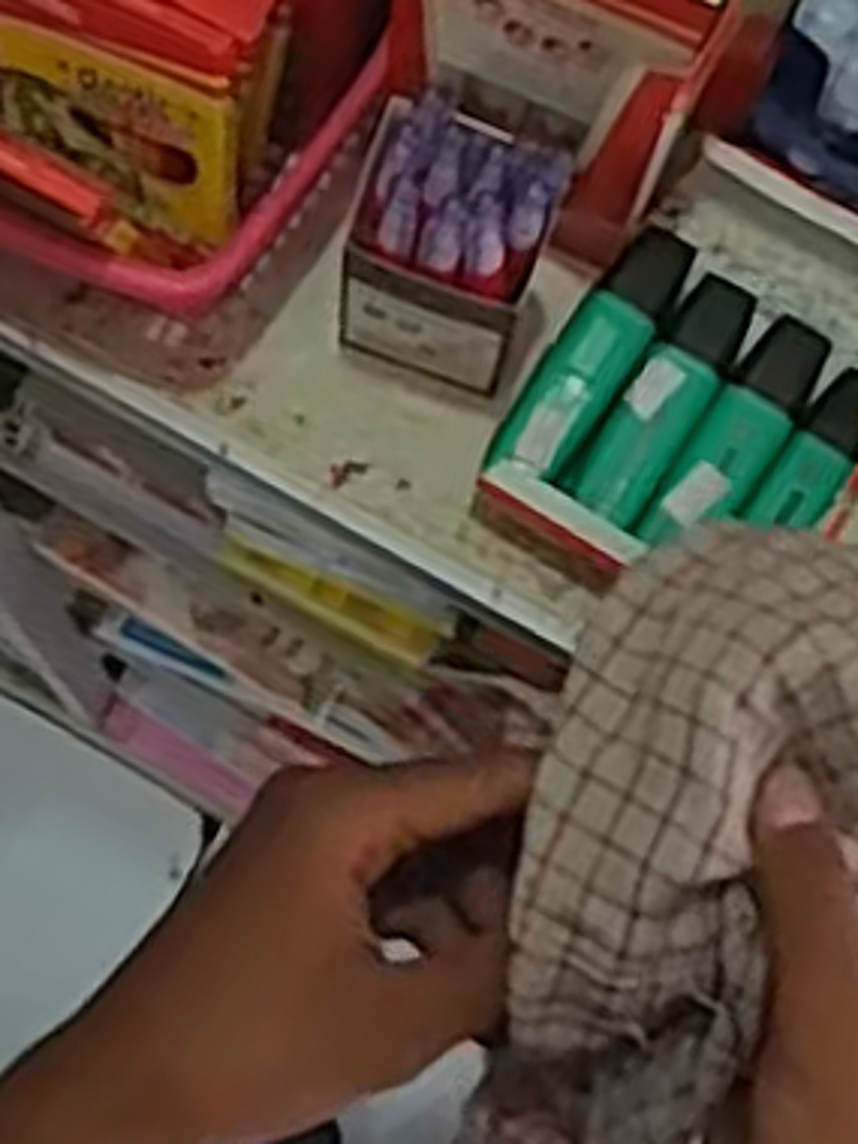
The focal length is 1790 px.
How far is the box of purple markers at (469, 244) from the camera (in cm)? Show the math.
Edge pixels: (486, 119), (400, 370)
Physical size ≈ 8.6 cm
Apparent size = √((486 − 400)² + (370 − 119)²) = 265 px
Distance from the camera = focal length × physical size ÷ apparent size = 1790 × 8.6 ÷ 265 = 58.1 cm
